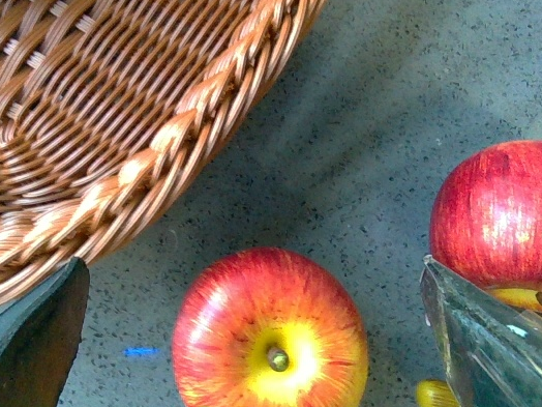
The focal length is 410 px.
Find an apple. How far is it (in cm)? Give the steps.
Location: (269, 343)
Endpoints: (173, 338), (365, 338)
Apparent size = 365 - 173 = 192 px
Actual size ~ 6.8 cm
Depth = focal length * actual size / apparent size = 410 * 6.8 / 192 = 14.5 cm
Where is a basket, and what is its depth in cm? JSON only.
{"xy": [71, 71], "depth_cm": 20.4}
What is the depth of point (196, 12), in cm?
21.5
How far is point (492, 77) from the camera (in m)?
0.229
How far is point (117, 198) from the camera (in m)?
0.135
